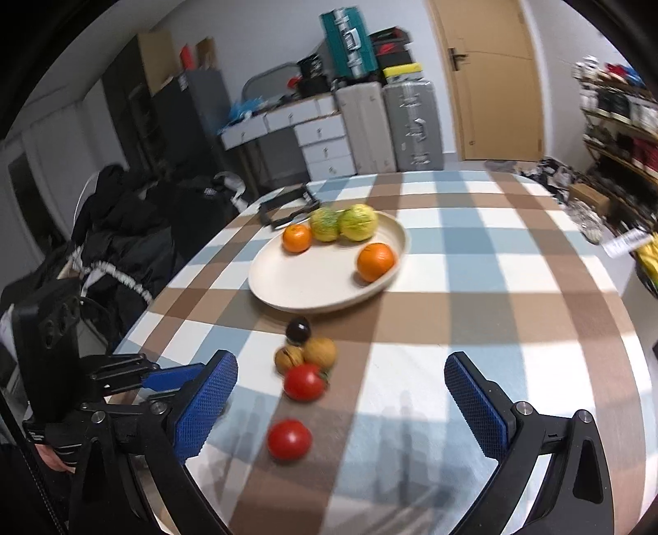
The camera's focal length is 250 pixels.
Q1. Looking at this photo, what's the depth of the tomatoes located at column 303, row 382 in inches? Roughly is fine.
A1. 7 inches

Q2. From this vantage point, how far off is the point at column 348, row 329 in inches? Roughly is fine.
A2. 9 inches

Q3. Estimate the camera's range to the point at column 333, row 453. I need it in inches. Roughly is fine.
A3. 6 inches

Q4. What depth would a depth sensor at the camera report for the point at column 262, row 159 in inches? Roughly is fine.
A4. 85 inches

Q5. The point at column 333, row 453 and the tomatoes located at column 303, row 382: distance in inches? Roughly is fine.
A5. 2 inches

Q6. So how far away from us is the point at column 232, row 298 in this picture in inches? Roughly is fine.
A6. 12 inches

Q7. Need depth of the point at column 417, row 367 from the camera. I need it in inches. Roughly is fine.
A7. 7 inches

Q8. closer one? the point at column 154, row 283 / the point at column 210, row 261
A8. The point at column 210, row 261

